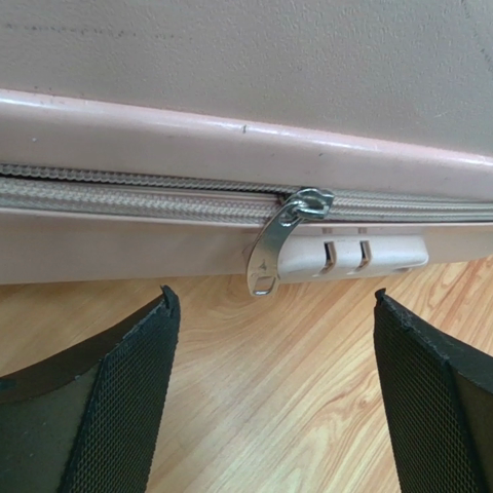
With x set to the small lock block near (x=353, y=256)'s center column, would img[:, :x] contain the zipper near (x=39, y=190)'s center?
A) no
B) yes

B

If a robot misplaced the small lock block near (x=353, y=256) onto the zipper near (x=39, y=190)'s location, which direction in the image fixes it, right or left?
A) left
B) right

B

